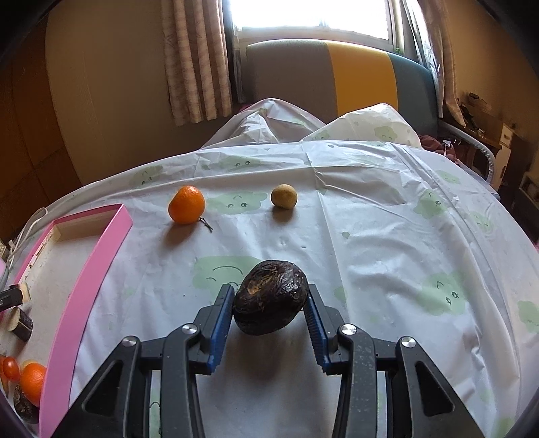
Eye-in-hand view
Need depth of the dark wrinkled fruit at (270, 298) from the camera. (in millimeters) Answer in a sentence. I'd say 97 millimetres.
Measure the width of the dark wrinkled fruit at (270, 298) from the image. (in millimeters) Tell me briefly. Something like 47 millimetres.
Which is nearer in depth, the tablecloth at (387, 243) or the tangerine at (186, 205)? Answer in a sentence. The tablecloth sits closer.
